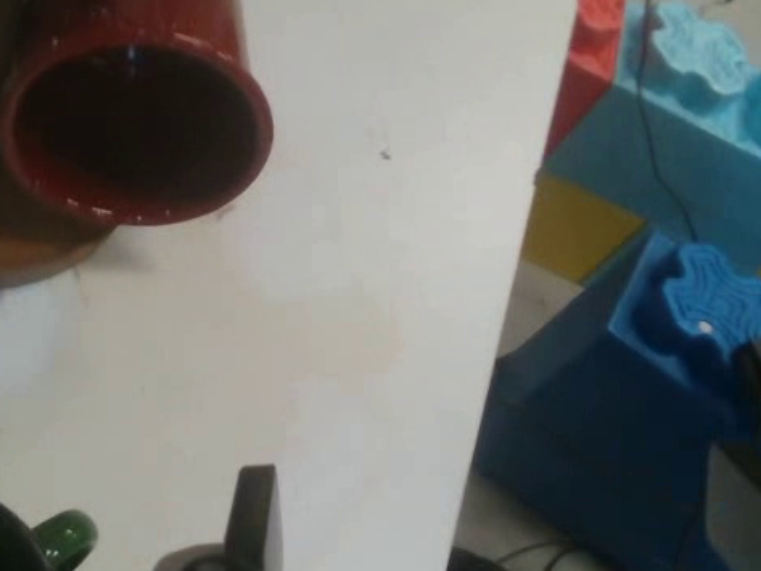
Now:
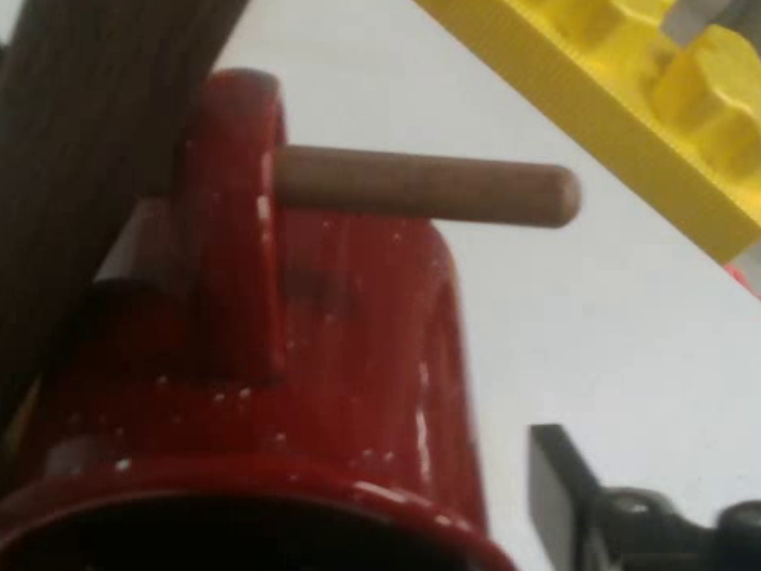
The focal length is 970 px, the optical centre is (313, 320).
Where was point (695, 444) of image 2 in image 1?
[466, 54]
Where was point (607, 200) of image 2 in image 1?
out of view
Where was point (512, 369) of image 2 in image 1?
[326, 29]
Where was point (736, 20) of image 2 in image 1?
out of view
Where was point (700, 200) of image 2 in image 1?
out of view
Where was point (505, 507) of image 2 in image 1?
[331, 112]
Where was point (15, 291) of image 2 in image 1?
out of view
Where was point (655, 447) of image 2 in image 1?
[436, 61]
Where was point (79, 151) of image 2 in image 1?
out of view
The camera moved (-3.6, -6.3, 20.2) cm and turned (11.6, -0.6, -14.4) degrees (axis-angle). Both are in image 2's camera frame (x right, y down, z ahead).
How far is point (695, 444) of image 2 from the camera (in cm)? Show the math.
In image 1: (466, 54)
Lens distortion: small
Without the rotation = (466, 54) rotated by (-11.6, 0.6, 14.4) degrees = (507, 300)
Disparity in x = 507 - 695 = -188 px
Pixels from centre = 507 - 313 = 194 px
Depth = (focal length * move right - pixels from centre * move ahead) / disparity = (970 * (-3.6) - 194 * 20.2) / (-188) = (-3492 - 3918.8) / (-188) = -7410.8 / (-188) = 39.4 cm
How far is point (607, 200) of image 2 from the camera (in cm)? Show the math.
In image 1: out of view, so can't triangulate
Depth by eye: about 46.7 cm
